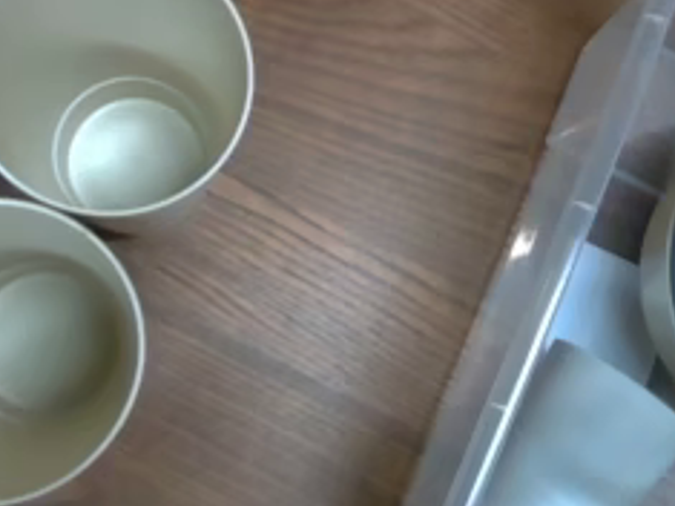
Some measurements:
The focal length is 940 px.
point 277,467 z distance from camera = 45.3 cm
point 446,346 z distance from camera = 47.1 cm
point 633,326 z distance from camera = 48.0 cm
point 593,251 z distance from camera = 47.9 cm
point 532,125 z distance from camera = 48.7 cm
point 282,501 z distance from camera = 45.2 cm
